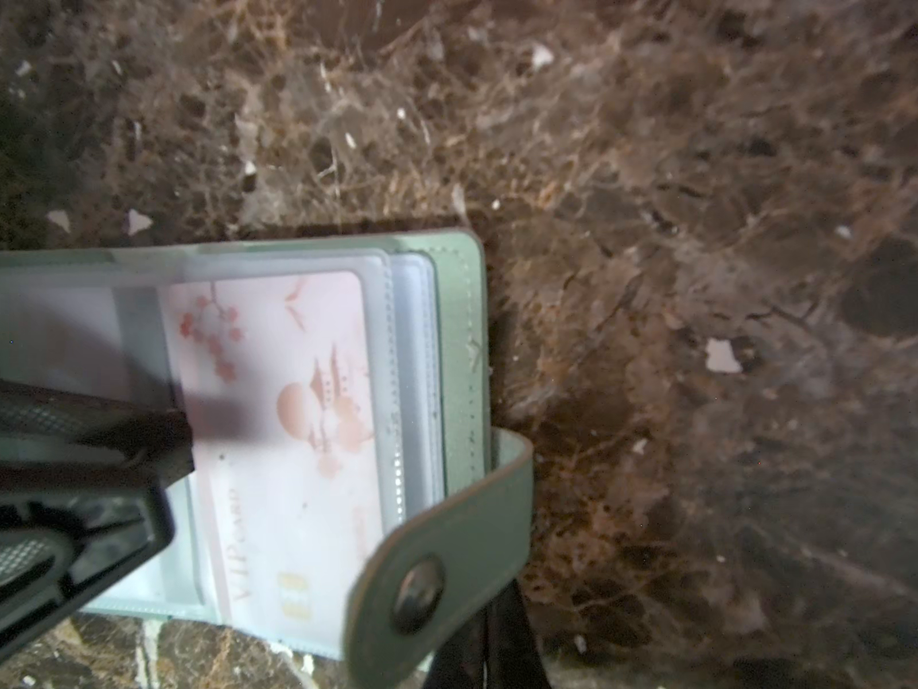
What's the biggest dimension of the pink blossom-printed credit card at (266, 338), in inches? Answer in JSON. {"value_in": 3.5}
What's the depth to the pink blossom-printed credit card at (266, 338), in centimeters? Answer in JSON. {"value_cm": 9.0}
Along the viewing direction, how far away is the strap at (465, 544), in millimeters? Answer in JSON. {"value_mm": 64}
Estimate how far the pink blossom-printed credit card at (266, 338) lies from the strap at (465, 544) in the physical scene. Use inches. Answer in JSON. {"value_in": 2.5}
